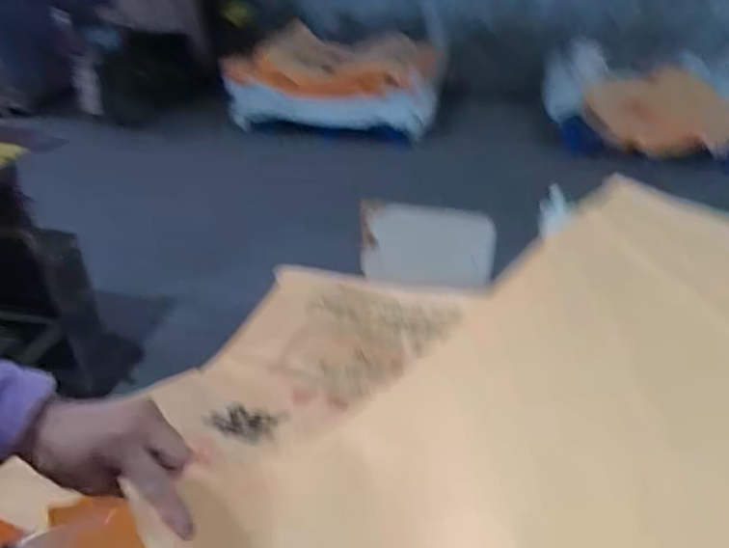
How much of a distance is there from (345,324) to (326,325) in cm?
4.6

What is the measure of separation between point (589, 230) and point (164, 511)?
2.422ft

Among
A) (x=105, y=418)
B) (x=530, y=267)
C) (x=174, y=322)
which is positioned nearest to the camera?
(x=105, y=418)

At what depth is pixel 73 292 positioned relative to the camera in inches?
82.72

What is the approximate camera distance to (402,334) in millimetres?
1303

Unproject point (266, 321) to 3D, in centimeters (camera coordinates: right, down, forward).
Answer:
(-23.0, 11.2, 135.3)

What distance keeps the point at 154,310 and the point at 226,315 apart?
0.297m

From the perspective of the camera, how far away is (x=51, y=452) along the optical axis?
0.401 metres

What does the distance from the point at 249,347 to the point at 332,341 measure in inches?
7.45

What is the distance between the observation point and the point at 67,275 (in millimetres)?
2072

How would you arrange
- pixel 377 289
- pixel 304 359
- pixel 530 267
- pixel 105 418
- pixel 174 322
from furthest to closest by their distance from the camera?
pixel 174 322 → pixel 377 289 → pixel 304 359 → pixel 530 267 → pixel 105 418

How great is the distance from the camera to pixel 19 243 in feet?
4.786

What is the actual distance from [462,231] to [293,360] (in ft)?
1.639

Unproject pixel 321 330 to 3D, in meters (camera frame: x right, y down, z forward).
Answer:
(-0.101, 0.132, 1.350)

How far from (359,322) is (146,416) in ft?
3.080

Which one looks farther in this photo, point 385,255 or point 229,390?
point 385,255

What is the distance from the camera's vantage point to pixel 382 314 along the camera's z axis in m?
1.357

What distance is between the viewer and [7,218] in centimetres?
141.4

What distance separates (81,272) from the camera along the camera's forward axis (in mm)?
2108

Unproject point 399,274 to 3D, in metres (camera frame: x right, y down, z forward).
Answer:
(0.090, 0.001, 1.481)

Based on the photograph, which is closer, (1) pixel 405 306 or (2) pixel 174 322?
(1) pixel 405 306

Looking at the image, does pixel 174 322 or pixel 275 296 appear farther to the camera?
pixel 174 322

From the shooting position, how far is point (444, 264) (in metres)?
1.447
